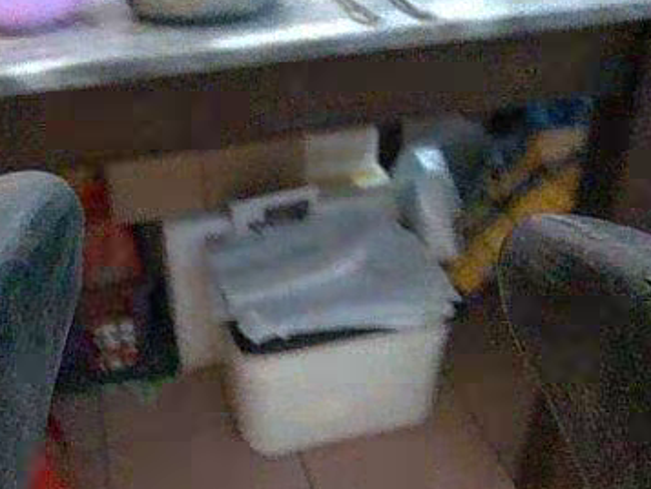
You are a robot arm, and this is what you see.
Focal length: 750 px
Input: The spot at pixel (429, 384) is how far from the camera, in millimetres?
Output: 1143mm
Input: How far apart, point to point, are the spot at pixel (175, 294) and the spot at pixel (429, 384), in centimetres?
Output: 41.1cm
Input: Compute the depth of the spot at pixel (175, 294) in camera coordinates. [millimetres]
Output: 1169mm
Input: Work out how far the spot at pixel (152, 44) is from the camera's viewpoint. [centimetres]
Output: 53.0cm
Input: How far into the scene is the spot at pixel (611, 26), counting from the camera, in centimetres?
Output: 64.5cm
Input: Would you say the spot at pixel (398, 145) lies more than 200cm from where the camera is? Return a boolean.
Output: false
